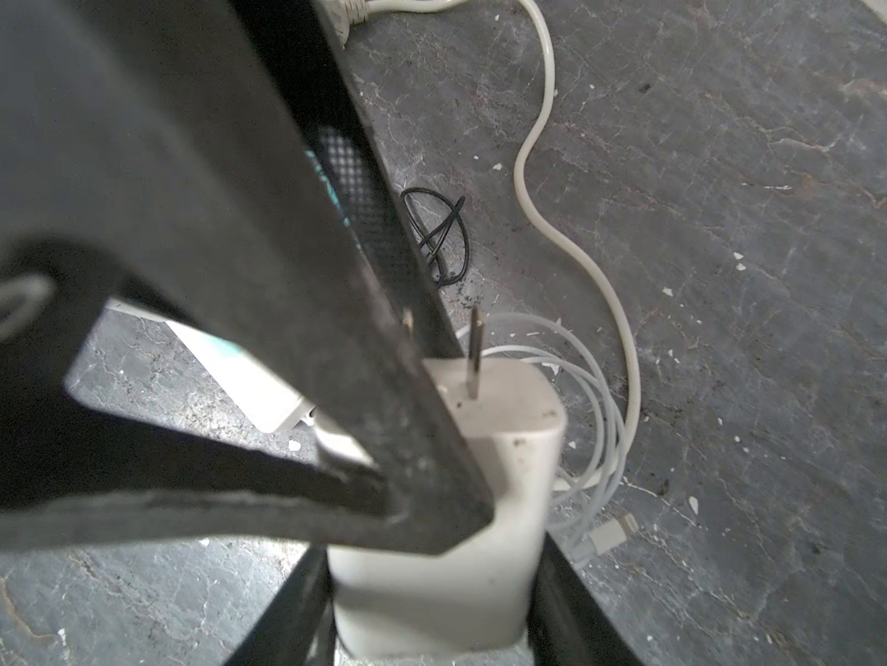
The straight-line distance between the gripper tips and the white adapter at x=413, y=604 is 2.0 centimeters.
